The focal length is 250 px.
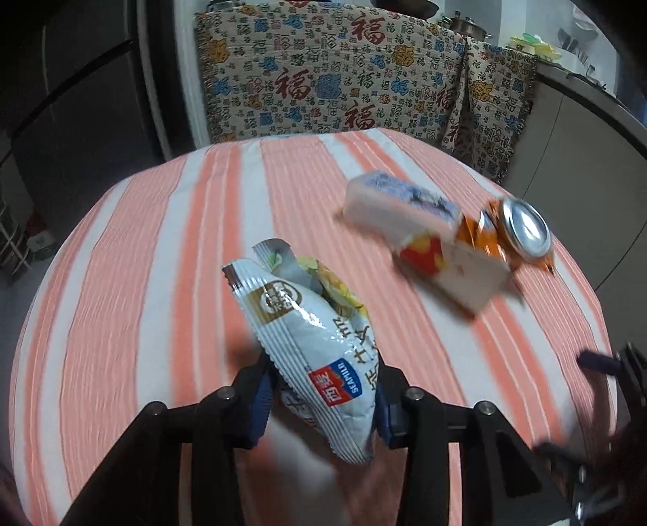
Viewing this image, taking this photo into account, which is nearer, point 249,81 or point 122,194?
point 122,194

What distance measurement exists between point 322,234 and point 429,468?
0.176m

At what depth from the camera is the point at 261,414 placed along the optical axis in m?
0.080

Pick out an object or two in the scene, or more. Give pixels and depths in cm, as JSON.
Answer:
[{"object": "pale snack packet", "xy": [311, 335], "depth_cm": 8.2}]

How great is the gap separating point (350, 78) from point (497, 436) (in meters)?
0.946

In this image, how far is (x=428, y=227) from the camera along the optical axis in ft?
0.526

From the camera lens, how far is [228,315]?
0.150 m

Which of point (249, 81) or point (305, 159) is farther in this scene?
point (249, 81)

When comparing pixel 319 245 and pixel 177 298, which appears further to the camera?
pixel 319 245

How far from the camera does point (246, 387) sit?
0.083m

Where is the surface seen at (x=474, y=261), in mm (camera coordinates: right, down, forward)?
(95, -10, 130)

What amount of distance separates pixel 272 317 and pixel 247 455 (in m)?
0.082

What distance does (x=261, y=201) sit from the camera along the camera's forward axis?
0.731ft

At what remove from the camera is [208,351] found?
134mm

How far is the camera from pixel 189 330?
142 millimetres

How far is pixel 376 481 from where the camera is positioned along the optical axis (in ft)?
0.303

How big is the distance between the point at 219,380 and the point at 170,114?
2.854ft

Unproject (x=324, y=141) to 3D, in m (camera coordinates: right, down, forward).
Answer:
(0.007, -0.196, 0.314)
